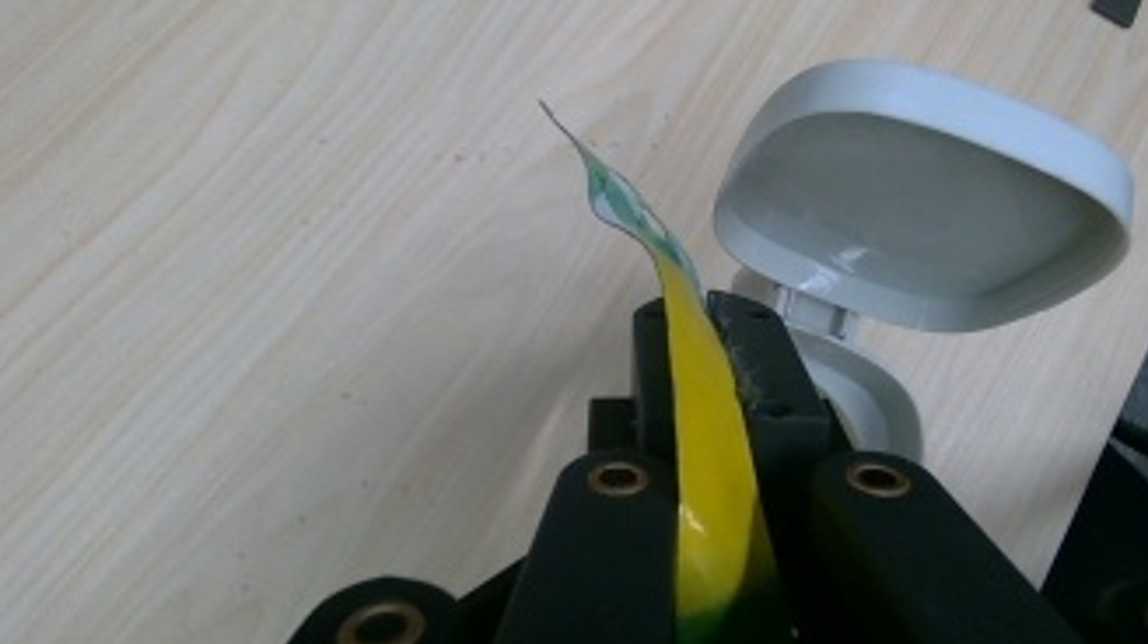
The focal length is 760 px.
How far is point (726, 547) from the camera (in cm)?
7.3
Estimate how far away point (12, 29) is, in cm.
29.2
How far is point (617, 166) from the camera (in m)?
0.309
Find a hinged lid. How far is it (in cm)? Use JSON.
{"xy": [918, 197], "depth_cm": 15.2}
